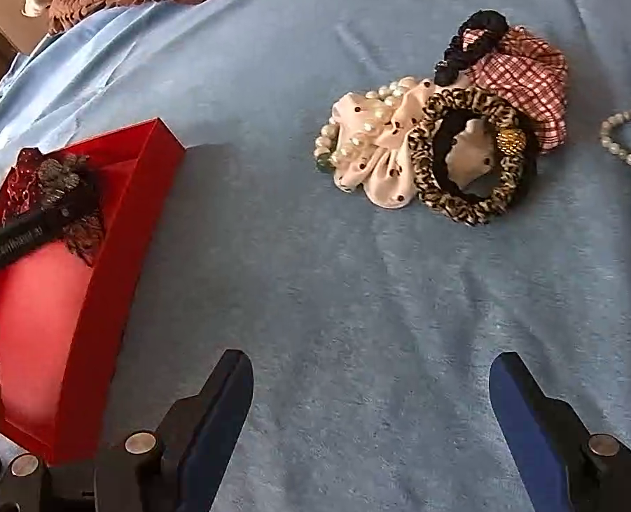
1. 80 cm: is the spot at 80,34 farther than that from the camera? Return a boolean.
False
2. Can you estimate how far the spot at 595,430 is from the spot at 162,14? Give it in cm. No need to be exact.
59 cm.
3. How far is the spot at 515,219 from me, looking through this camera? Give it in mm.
187 mm.
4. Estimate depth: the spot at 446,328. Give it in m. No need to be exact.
0.18 m.
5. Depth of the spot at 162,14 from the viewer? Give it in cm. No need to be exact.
46 cm.
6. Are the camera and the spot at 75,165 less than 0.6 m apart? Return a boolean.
True
